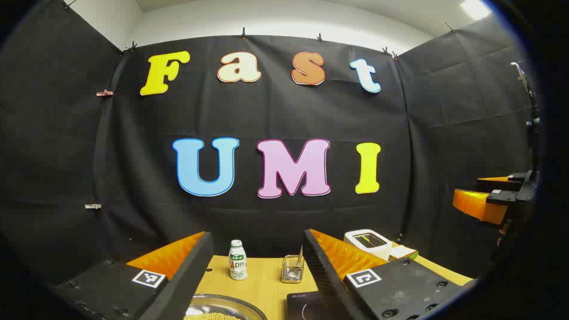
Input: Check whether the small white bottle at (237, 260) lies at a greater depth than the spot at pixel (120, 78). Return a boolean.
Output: false
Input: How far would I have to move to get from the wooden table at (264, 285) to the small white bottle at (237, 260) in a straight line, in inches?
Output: 6.1 inches
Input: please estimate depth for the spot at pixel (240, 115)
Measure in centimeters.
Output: 87.9 centimeters
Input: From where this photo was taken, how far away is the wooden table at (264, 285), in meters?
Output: 0.547 meters
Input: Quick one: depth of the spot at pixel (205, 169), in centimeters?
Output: 85.2 centimeters
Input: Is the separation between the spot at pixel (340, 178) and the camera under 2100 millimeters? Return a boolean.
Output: true
